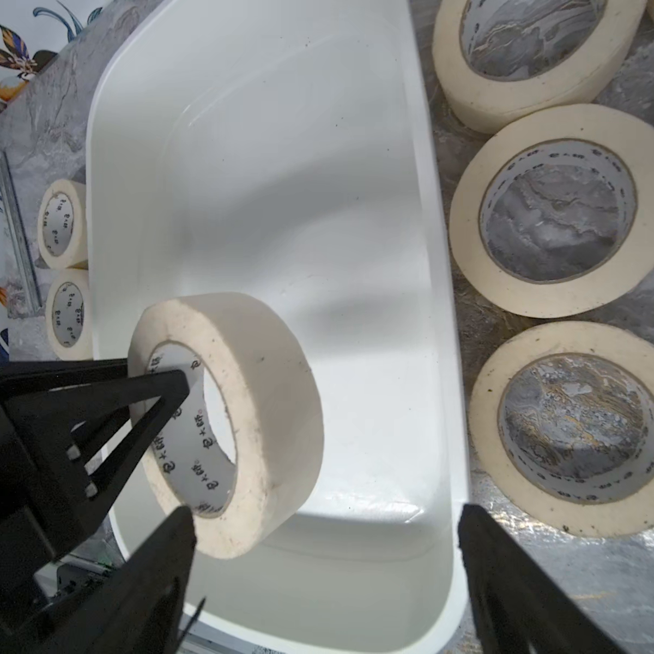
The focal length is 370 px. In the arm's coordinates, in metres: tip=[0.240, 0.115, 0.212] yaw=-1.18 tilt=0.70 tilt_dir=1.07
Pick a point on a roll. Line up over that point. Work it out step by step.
Roll: at (218, 334)
Spot straight below the gripper: (460, 408)
Error right in the picture: about -0.064 m
Error up in the picture: about 0.048 m
Picture right, in the arm's axes = (cos(yaw), sin(yaw)) = (cos(-1.18), sin(-1.18)) = (0.381, -0.925)
Picture up, in the arm's axes = (-sin(yaw), cos(yaw)) = (0.925, 0.381)
Move = error right * picture right + error up * picture up = -0.064 * (0.381, -0.925) + 0.048 * (0.925, 0.381) = (0.020, 0.077) m
New position = tip + move = (0.240, 0.115) + (0.020, 0.077) = (0.260, 0.192) m
Distance to move = sqrt(0.020^2 + 0.077^2) = 0.080 m
Lined up to begin with (within 0.02 m)? 0.080 >= 0.02, so no
